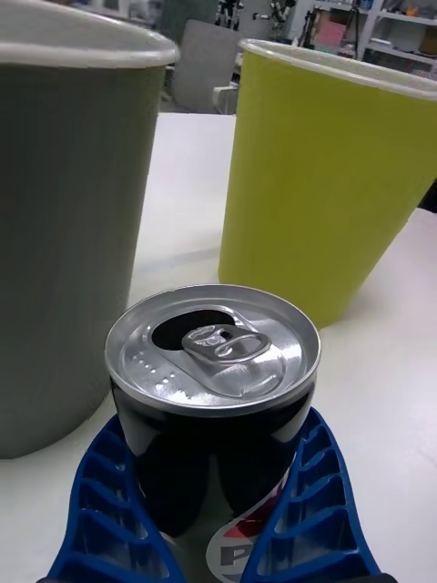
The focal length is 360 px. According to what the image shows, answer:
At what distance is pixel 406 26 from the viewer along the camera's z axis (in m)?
3.26

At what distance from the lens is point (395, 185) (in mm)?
265

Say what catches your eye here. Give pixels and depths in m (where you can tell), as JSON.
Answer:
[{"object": "green bin", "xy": [329, 173], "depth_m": 0.261}, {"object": "can", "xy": [215, 355]}, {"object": "gray bin", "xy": [64, 227], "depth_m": 0.139}]

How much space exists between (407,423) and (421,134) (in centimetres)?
22.9

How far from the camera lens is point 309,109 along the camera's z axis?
0.24 meters

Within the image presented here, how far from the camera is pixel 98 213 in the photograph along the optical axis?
0.494 ft

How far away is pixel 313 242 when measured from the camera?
0.994ft

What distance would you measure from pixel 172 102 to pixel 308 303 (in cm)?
324.2

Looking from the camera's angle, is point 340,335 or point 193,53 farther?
point 193,53

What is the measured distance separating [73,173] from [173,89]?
3.38 meters

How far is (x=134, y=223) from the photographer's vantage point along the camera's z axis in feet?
0.63

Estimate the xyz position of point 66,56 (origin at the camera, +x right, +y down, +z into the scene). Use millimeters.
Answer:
(-41, -65, 97)

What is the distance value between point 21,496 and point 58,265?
156 mm

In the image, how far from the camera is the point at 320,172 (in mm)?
263

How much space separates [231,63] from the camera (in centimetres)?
273.4

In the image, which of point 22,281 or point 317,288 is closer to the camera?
point 22,281

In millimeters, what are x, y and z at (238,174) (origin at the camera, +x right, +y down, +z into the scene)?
(19, -107, 321)
